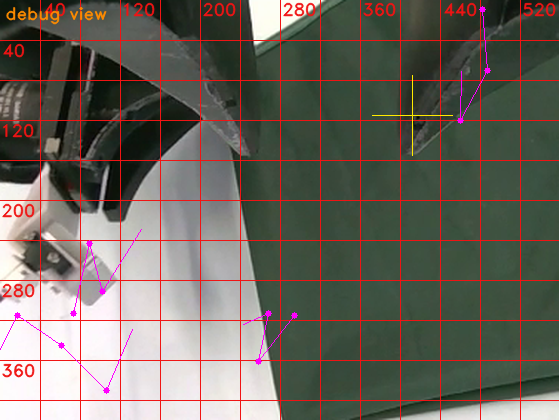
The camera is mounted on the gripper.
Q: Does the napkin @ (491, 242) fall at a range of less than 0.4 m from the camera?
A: yes
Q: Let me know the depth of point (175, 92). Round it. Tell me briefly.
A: The camera depth at point (175, 92) is 0.10 m.
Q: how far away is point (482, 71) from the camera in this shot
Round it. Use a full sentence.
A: From where the picture was taken, point (482, 71) is about 0.09 m away.
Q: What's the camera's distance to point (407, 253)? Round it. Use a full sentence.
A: The distance between the camera and point (407, 253) comes out to 0.31 m.
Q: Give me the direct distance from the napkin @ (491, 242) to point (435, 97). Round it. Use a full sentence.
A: The direct distance between the napkin @ (491, 242) and point (435, 97) works out to 0.19 m.
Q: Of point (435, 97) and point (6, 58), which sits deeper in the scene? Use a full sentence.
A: In this photo, of point (435, 97) and point (6, 58), the more distant one is point (6, 58).
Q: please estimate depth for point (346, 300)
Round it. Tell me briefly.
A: The range from the camera to point (346, 300) is 0.33 m.
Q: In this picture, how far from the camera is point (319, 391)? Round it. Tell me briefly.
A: Looking through the camera, point (319, 391) is about 0.34 m away.
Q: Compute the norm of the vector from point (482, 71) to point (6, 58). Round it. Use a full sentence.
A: Measured point to point, point (482, 71) and point (6, 58) are 0.55 m apart.
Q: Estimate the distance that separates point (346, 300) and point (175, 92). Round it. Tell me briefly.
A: distance from point (346, 300) to point (175, 92) is roughly 0.24 m
